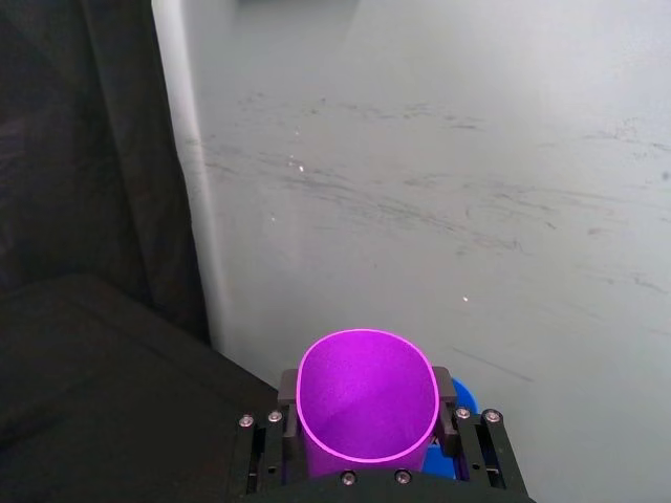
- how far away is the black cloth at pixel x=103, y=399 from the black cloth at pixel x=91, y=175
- 43.1 cm
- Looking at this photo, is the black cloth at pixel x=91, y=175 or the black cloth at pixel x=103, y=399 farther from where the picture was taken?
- The black cloth at pixel x=91, y=175
